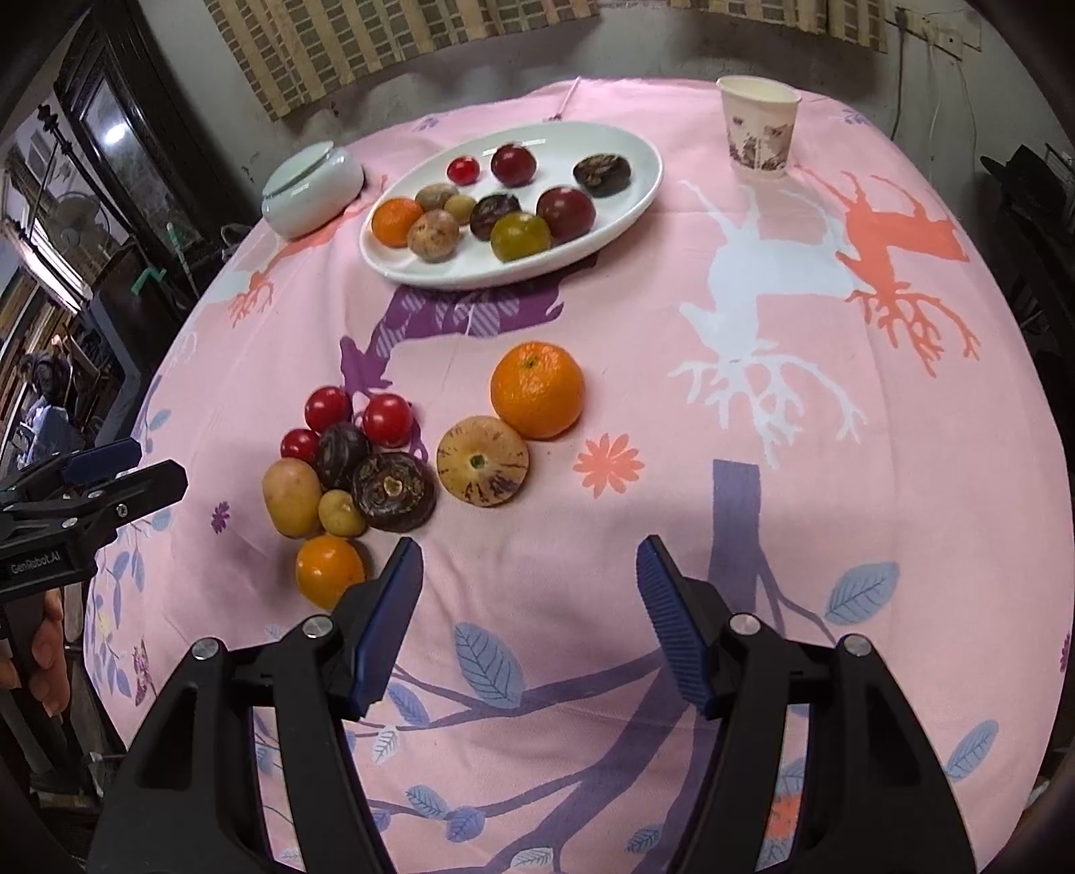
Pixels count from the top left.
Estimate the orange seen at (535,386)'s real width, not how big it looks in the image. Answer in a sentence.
I'd put it at 46 millimeters.

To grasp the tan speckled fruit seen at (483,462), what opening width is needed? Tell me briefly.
Approximately 41 millimeters.

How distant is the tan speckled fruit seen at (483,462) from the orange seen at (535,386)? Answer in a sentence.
I get 42 millimeters.

